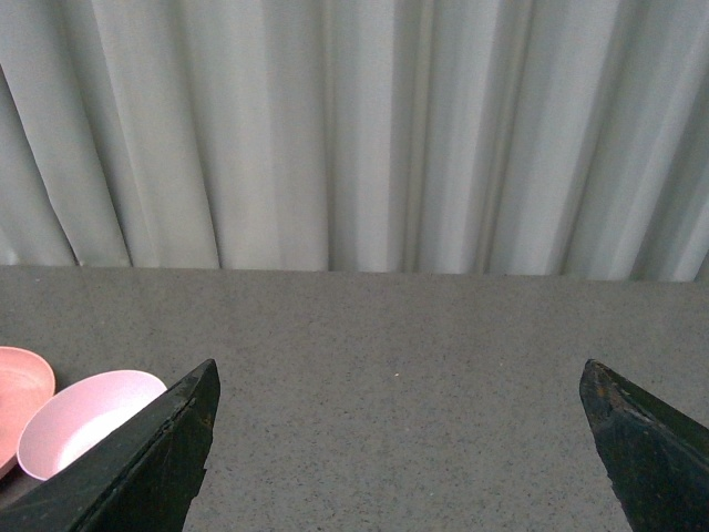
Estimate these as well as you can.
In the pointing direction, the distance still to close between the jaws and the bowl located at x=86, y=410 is 0.225 m.
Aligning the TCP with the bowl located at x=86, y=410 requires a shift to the left.
